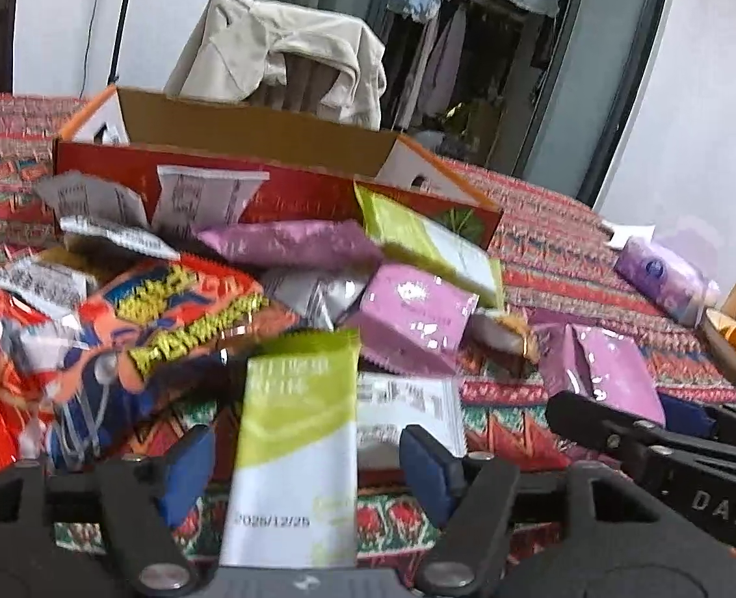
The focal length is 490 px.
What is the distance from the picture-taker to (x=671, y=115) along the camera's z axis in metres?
2.391

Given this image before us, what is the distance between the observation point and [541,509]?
0.298 feet

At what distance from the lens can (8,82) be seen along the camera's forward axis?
34.12 inches

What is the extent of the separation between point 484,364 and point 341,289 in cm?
10.6

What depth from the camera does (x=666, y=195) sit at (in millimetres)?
2541

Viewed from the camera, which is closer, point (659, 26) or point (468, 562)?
point (468, 562)

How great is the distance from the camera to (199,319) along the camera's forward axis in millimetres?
199

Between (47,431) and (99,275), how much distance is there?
0.107 metres

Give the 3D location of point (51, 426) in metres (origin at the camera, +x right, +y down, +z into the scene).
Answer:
(-0.105, 0.043, 0.133)

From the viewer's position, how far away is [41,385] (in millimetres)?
139

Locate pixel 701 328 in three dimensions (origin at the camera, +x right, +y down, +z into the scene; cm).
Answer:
(44.5, 3.4, 53.2)

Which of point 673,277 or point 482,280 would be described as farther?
point 673,277

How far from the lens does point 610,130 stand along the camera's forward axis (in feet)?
8.467

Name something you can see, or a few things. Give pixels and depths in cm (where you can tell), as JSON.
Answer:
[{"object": "green-and-white snack packet", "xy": [293, 455]}, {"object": "orange-and-blue crisp bag", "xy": [118, 351], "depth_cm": 16.1}]

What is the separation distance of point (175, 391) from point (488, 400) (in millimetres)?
178

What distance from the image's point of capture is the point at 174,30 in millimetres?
1583

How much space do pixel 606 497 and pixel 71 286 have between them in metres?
0.225

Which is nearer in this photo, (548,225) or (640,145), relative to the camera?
(548,225)
